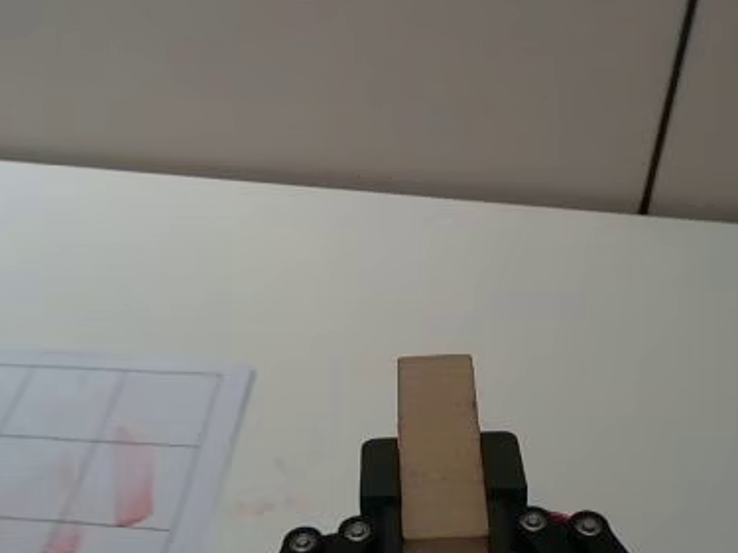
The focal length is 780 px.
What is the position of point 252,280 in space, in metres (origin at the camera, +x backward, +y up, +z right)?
(-0.356, -0.002, -0.052)

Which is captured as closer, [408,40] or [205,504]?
[205,504]

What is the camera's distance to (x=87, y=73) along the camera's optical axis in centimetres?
40.5

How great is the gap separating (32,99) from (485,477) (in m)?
0.364

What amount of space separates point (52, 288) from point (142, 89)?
0.114 metres

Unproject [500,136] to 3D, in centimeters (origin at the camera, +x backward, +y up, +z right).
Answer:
(-36.5, 6.7, 6.3)

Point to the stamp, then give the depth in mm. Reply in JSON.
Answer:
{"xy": [437, 457], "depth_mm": 161}

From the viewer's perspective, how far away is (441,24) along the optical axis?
0.335 m

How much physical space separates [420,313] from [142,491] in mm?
130

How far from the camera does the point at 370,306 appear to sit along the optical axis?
341 mm

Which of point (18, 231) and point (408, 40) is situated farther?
point (18, 231)

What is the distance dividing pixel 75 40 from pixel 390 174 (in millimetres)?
170

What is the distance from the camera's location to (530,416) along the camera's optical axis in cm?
29.8

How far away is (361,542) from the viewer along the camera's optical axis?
14.6cm

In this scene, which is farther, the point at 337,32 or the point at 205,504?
the point at 337,32

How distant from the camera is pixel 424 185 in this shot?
397 millimetres

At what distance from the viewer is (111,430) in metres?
0.306

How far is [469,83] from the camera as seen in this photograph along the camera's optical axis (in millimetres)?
351
